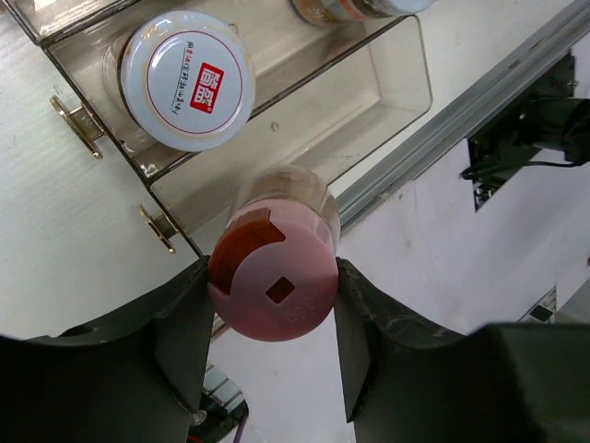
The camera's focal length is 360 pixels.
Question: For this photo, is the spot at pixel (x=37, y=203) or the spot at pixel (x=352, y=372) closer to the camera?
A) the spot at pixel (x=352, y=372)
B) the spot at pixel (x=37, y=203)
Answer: A)

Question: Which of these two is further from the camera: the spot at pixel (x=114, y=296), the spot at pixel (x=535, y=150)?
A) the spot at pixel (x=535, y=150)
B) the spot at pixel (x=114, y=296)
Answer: A)

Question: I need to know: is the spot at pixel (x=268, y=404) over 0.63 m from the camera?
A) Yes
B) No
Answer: B)

